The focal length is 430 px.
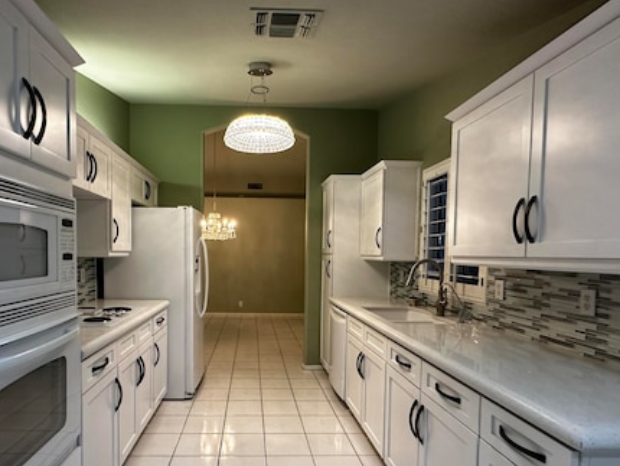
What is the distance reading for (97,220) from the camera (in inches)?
119

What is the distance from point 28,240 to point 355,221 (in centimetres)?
329

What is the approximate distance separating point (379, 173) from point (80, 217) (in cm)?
243

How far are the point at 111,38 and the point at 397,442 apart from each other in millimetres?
3034

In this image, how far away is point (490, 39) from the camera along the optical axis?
2969mm

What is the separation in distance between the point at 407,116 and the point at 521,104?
237 cm

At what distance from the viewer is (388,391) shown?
2414 mm

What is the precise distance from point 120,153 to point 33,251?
219 cm

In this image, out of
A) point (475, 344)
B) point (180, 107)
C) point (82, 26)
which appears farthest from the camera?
point (180, 107)

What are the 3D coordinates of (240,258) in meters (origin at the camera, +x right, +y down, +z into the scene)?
(-1.52, 0.57, 9.00)

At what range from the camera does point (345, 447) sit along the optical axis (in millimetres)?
2825

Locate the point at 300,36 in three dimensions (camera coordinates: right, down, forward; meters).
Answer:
(-0.08, -1.26, 2.94)

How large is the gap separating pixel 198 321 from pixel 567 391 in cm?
311

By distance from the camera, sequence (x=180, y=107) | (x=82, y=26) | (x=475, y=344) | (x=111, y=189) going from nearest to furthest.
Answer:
(x=475, y=344)
(x=82, y=26)
(x=111, y=189)
(x=180, y=107)

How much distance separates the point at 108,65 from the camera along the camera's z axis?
10.9ft

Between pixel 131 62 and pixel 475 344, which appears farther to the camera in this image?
pixel 131 62

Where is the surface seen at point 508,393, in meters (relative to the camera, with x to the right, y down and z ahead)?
(0.59, 0.49, 1.32)

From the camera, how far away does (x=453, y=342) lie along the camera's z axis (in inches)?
81.2

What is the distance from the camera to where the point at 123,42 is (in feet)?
9.53

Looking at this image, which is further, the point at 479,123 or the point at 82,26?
the point at 82,26

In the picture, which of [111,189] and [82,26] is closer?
[82,26]

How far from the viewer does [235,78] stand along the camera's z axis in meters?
3.75

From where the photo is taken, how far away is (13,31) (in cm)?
123
